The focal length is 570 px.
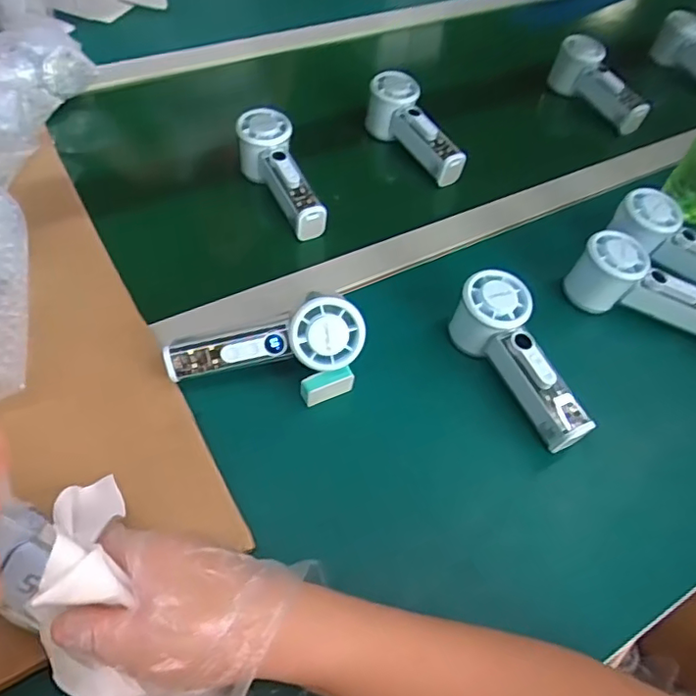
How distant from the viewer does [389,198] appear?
705mm

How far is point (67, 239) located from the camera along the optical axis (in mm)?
537

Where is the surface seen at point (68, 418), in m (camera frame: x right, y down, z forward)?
(-0.206, 0.052, 0.417)

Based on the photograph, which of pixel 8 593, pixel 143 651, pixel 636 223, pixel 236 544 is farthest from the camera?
pixel 636 223

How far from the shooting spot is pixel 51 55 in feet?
2.113

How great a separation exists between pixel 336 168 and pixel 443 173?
178 millimetres

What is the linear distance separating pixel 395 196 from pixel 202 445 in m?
0.416

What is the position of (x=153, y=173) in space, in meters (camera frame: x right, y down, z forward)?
(-0.496, -0.446, 1.441)

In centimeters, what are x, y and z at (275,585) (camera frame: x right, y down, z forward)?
(-3.6, 11.9, 28.3)

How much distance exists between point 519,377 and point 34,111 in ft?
1.848

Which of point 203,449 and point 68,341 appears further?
point 68,341

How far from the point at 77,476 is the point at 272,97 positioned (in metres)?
1.115

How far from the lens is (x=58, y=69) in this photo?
653 mm

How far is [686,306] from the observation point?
50.7cm

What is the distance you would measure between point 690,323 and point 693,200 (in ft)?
0.603

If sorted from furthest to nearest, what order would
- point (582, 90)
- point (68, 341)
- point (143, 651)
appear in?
point (582, 90) > point (68, 341) > point (143, 651)

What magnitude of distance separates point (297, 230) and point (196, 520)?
294 millimetres

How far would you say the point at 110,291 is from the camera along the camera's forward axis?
503mm

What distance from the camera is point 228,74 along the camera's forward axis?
128.7 cm

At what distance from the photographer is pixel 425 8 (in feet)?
3.192

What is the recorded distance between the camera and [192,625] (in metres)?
0.270

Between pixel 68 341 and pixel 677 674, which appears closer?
pixel 68 341

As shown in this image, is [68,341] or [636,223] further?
[636,223]
